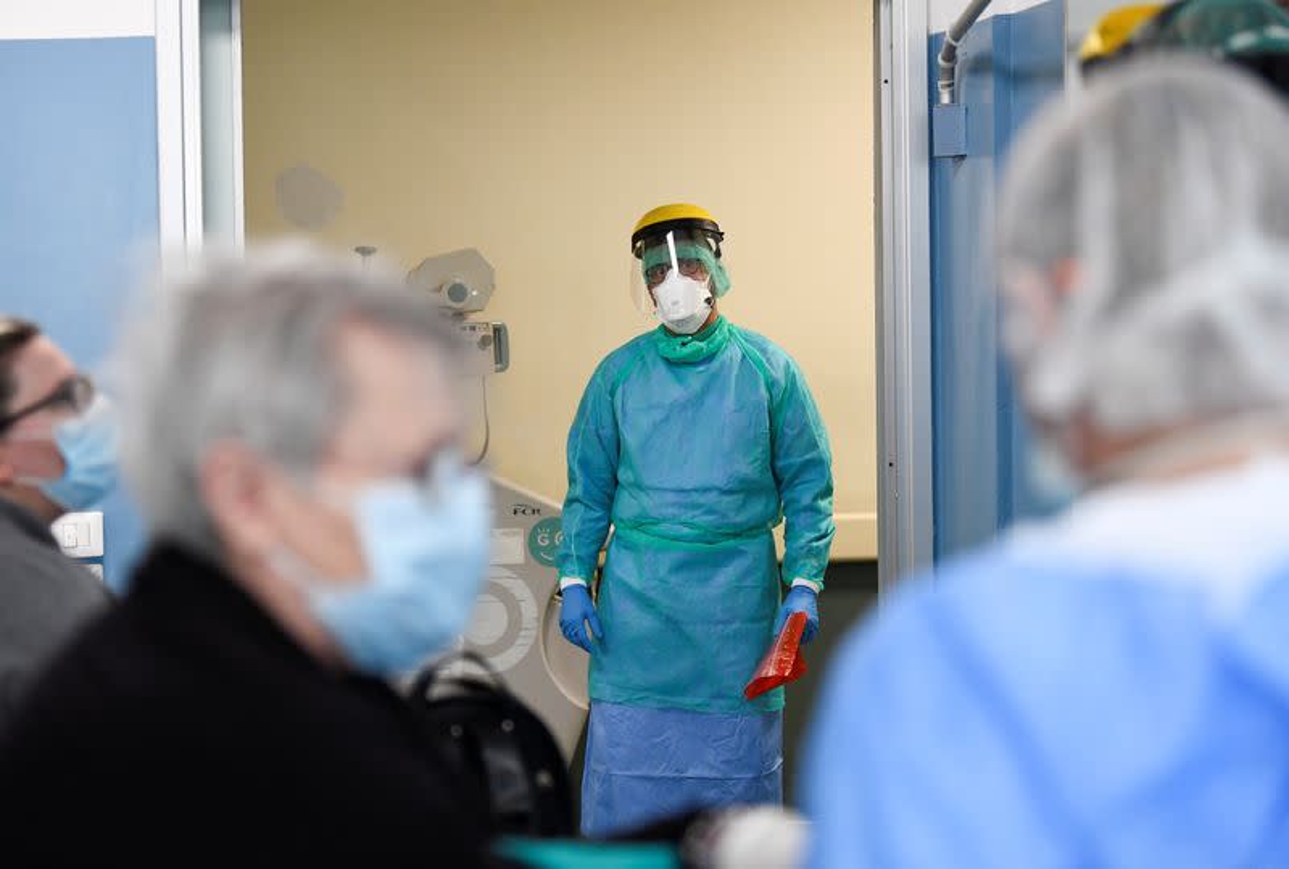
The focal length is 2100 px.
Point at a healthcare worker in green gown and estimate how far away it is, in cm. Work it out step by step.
Position in the image: (690, 539)
Opposite edges: (675, 810), (700, 210)
Size in the image = sqrt((700 - 675)^2 + (810 - 210)^2) = 601 px
True size: about 132.0 cm
Depth = focal length * true size / size in the image = 2100 * 132.0 / 601 = 461.2 cm
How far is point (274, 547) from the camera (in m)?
2.642
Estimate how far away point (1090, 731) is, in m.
2.403
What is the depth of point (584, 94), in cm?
569.3
